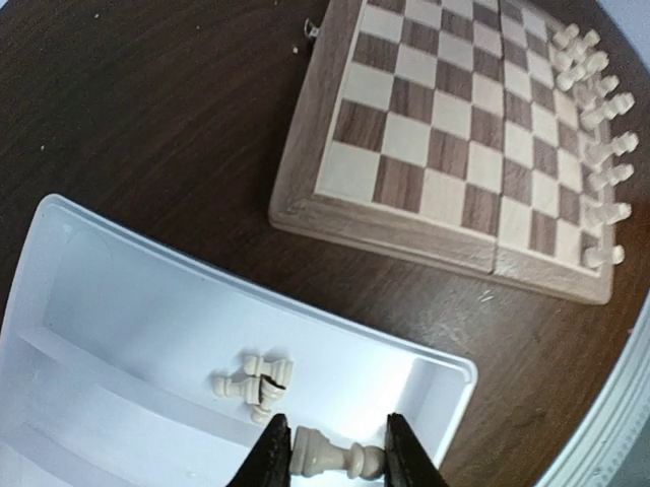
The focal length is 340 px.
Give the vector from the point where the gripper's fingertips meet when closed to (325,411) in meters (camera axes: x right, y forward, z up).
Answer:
(-0.007, 0.104, -0.045)

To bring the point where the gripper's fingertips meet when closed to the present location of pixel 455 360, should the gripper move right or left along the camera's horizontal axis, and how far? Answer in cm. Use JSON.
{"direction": "right", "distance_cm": 6.7}

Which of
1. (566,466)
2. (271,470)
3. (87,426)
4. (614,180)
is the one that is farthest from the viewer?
(566,466)

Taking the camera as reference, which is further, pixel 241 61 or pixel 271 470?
pixel 241 61

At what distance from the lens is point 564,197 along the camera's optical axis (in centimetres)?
22.4

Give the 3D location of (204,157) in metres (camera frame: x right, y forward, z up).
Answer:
(-0.082, 0.200, 0.061)

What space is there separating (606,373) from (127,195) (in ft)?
1.444

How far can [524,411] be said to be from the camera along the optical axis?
0.231m

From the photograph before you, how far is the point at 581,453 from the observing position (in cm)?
24.2

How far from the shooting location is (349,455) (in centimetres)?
8.8

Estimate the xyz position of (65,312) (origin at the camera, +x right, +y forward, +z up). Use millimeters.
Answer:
(-172, 170, -38)

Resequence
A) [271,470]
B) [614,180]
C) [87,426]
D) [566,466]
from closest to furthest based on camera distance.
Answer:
[271,470]
[87,426]
[614,180]
[566,466]

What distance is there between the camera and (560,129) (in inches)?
9.11

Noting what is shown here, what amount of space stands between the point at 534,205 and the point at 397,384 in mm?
158

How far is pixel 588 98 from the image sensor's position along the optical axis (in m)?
0.238

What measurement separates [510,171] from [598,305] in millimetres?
172

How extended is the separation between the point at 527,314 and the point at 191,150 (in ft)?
0.887

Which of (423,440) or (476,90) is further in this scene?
(476,90)

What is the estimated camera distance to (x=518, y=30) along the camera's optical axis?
0.235 m

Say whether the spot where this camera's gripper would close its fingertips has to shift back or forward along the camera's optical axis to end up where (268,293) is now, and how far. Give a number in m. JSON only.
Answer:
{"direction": "forward", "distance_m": 0.068}

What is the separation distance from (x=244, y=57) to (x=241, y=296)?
16.6 cm

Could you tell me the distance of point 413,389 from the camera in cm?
21.0

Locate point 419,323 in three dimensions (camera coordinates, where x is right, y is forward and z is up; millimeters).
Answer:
(56, 218, -46)

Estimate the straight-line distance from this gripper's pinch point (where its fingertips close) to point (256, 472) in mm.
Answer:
36

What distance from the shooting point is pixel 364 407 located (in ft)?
0.664

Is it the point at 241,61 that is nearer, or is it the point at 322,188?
the point at 322,188

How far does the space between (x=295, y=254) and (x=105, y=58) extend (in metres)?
0.211
